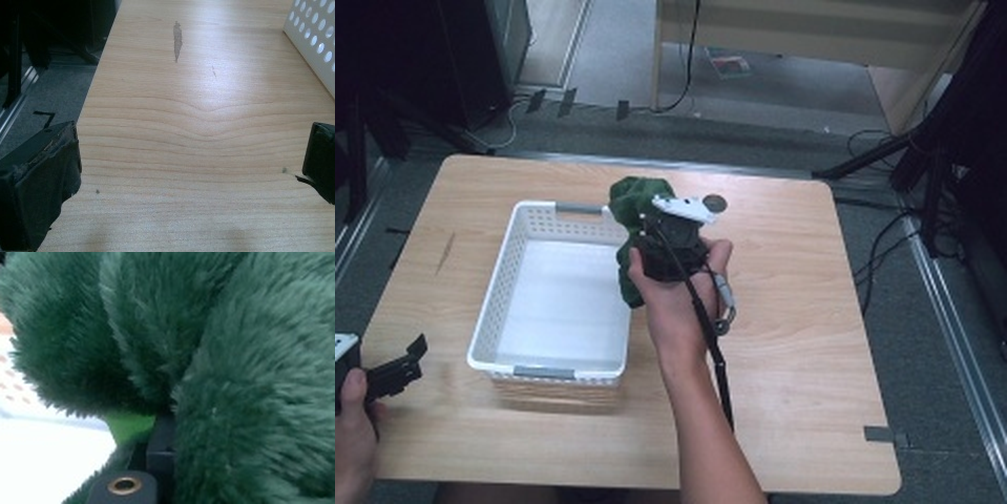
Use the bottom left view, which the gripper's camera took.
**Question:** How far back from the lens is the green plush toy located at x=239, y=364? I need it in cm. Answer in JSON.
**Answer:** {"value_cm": 7.0}

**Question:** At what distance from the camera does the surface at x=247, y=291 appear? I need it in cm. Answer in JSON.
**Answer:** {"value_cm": 7.4}

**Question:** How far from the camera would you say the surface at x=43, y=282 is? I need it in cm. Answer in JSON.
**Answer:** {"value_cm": 9.6}

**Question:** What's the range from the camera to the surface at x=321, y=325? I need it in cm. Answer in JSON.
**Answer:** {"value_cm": 6.8}

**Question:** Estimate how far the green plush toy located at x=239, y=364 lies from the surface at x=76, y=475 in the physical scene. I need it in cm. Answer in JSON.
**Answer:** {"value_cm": 26.6}

